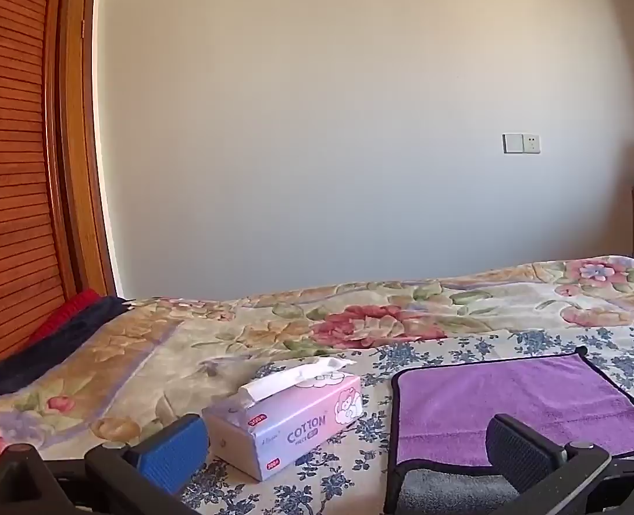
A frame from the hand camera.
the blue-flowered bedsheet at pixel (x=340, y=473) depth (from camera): 36.7 cm
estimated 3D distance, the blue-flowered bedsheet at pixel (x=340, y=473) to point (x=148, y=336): 59.6 cm
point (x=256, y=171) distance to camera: 183.9 cm
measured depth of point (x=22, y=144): 78.6 cm
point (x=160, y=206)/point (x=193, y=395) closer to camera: point (x=193, y=395)
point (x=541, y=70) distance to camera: 161.8 cm
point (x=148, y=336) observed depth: 83.3 cm
